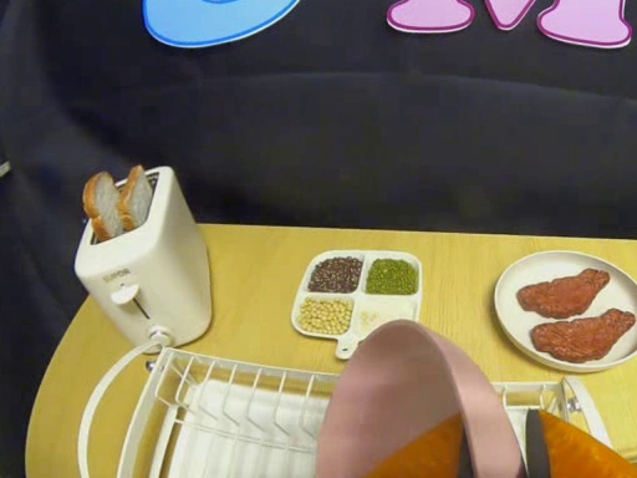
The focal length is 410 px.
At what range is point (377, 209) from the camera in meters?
0.648

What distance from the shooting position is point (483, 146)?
54.6 cm

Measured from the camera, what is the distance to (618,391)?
0.303 metres

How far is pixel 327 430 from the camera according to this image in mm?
231

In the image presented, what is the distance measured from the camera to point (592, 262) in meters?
0.442

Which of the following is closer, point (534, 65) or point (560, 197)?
point (534, 65)

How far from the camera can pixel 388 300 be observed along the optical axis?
469 millimetres

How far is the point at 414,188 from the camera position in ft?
2.010

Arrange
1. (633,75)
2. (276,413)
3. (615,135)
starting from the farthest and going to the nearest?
(615,135)
(633,75)
(276,413)

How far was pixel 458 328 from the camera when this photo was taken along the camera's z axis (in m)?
0.429

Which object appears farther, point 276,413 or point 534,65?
point 534,65

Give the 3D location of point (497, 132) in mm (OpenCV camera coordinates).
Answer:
(245, -180, 528)

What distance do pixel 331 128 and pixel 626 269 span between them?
19.27 inches

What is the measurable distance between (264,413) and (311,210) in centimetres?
38.6

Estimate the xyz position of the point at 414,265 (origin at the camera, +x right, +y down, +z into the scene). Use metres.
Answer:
(0.125, 0.040, 0.520)

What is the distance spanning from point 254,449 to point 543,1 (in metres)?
0.681

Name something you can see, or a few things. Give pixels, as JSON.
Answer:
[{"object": "white wire dish rack", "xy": [199, 459]}, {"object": "white toaster", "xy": [147, 268]}, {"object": "pink plate", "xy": [395, 403]}]

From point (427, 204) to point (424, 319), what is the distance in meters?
0.248
